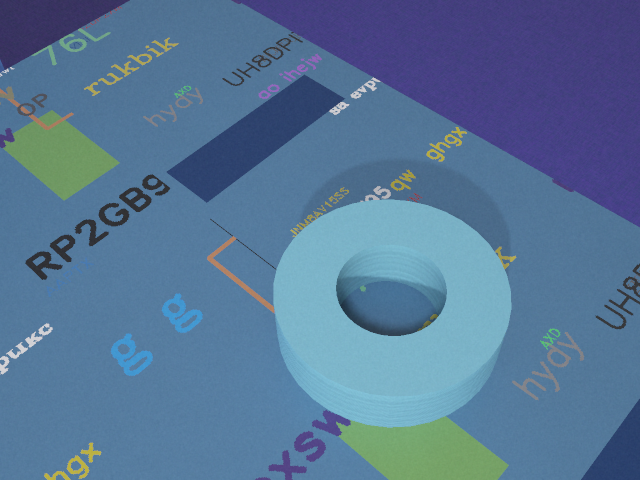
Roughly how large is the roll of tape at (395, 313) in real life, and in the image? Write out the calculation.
Physical size ~ 6.6 cm
Endpoints: (275, 313), (510, 313)
Apparent size = 510 - 275 = 235 px
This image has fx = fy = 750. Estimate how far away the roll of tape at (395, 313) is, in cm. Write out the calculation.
Depth = focal length * physical size / apparent size = 750 * 6.6 / 235 = 21.1 cm
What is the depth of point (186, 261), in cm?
24.8
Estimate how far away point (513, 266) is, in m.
0.244
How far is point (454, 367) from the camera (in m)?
0.200
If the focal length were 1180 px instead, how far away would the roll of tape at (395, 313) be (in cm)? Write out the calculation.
Depth = focal length * physical size / apparent size = 1180 * 6.6 / 235 = 33.1 cm
